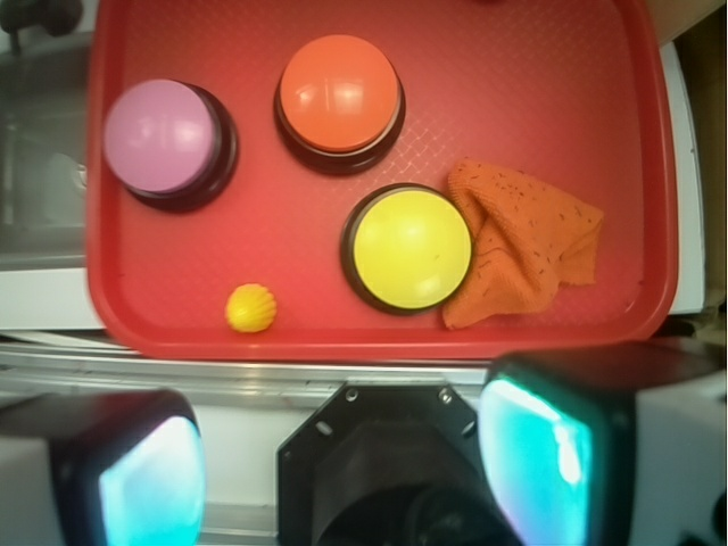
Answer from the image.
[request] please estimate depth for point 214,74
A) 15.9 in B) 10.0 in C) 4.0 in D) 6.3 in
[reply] B
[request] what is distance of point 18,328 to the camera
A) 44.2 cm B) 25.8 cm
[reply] B
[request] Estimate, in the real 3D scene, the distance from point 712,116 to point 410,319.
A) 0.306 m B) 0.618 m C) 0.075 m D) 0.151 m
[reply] A
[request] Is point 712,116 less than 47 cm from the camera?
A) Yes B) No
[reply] A
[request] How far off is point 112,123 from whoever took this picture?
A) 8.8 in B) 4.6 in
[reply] A
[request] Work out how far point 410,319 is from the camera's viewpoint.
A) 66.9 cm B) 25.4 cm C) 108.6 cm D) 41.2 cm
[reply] B
